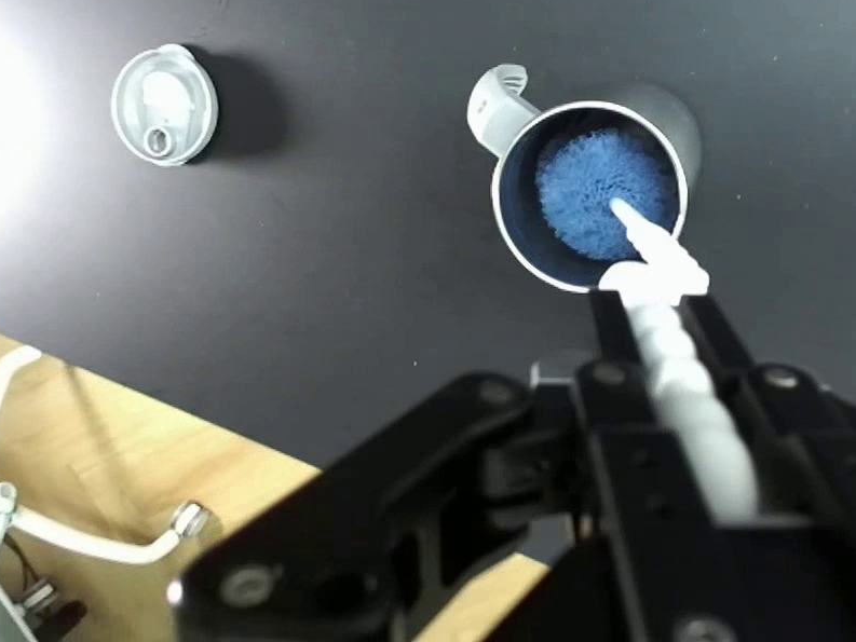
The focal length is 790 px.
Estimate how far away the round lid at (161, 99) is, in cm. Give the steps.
Physical span ≈ 9.3 cm
Edges: (146, 50), (182, 164)
Span in the image = √((182 − 146)² + (164 − 50)²) = 120 px
Depth = focal length × physical span ÷ span in the image = 790 × 9.3 ÷ 120 = 61.2 cm
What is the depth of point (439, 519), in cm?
10.4
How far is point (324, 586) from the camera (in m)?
0.09
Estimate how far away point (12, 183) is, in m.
0.69
